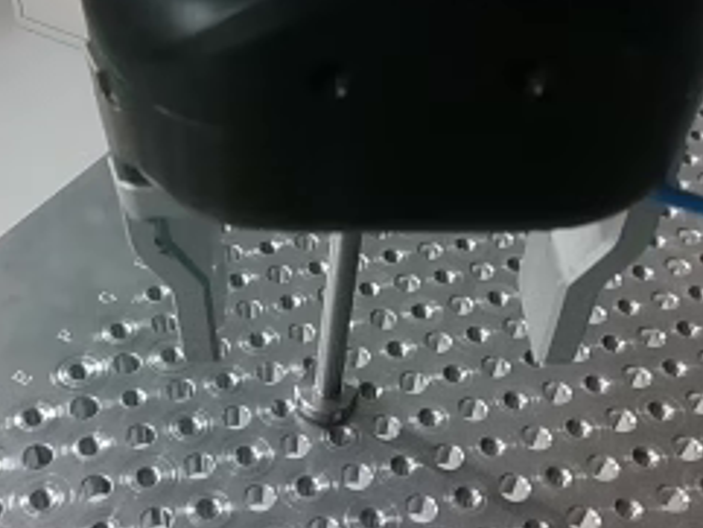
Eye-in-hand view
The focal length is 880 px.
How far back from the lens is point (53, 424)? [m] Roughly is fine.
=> 0.25 m
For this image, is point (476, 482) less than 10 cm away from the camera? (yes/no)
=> No
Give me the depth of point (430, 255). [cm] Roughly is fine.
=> 33 cm
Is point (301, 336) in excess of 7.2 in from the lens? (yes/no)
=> Yes
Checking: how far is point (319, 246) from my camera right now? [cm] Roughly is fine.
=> 32 cm
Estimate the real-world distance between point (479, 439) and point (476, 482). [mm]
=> 16 mm
